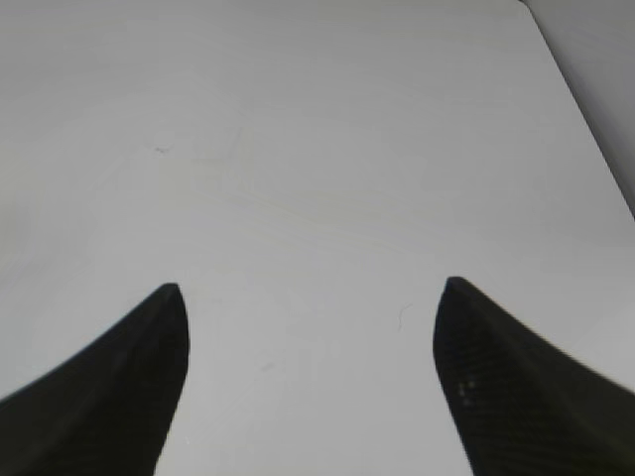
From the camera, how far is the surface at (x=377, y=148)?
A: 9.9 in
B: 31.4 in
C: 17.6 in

C

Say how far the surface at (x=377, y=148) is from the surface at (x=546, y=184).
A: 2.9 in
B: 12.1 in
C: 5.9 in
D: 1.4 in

C

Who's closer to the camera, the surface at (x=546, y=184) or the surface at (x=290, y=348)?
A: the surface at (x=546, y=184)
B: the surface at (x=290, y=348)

B

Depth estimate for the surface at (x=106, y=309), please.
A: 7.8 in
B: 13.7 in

B

